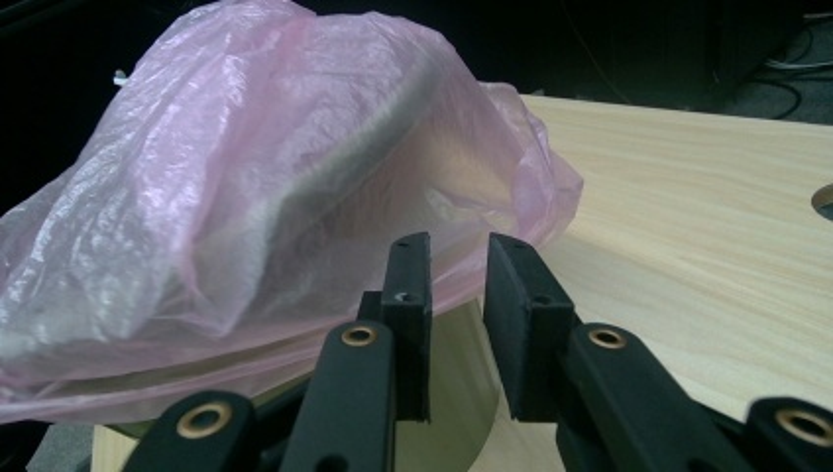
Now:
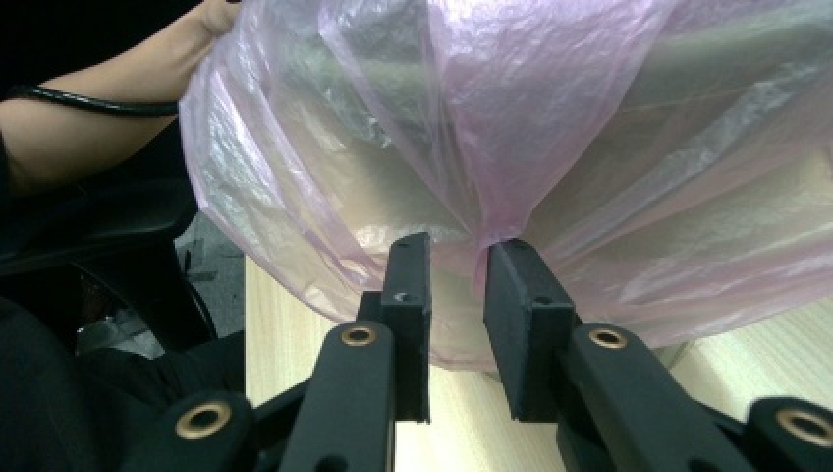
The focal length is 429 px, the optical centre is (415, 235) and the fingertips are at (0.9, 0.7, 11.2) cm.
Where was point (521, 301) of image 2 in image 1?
out of view
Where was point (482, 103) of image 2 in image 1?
[54, 344]
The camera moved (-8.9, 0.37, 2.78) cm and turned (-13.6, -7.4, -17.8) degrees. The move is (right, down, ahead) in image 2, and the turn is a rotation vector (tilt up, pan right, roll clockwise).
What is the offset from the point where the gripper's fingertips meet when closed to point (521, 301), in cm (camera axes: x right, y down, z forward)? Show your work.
In image 1: out of view, so can't triangulate
Depth by eye: about 7.9 cm
Right of the camera = (x - centre x) * depth / focal length = (521 - 415) * 7.9 / 429 = 2.0 cm
Down from the camera = (y - centre y) * depth / focal length = (301 - 235) * 7.9 / 429 = 1.2 cm
From the fingertips = (right, down, depth) - fingertips = (2.0, 1.2, 7.9) - (0.9, 0.7, 11.2) = (1.1, 0.5, -3.3) cm
If I closed now, would that point be between the fingertips? maybe
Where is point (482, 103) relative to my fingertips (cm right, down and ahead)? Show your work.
In image 1: (54, 344)
Lens distortion: small
Without the rotation = (54, 344) rotated by (13.6, 7.4, 17.8) degrees = (141, 141)
Parallax in x = 141 - 482 = -341 px
Pixels from centre = 141 - 415 = -274 px
Depth = (focal length * move right - pixels from centre * move ahead) / parallax = (429 * (-8.9) - (-274) * 2.78) / (-341) = (-3818.1 - (-761.72)) / (-341) = -3056.38 / (-341) = 9.0 cm
Right of the camera = (x - centre x) * depth / focal length = (482 - 415) * 9.0 / 429 = 1.4 cm
Down from the camera = (y - centre y) * depth / focal length = (103 - 235) * 9.0 / 429 = -2.8 cm
From the fingertips = (right, down, depth) - fingertips = (1.4, -2.8, 9.0) - (0.9, 0.7, 11.2) = (0.5, -3.5, -2.2) cm
If I closed now, would that point be between the fingertips? no
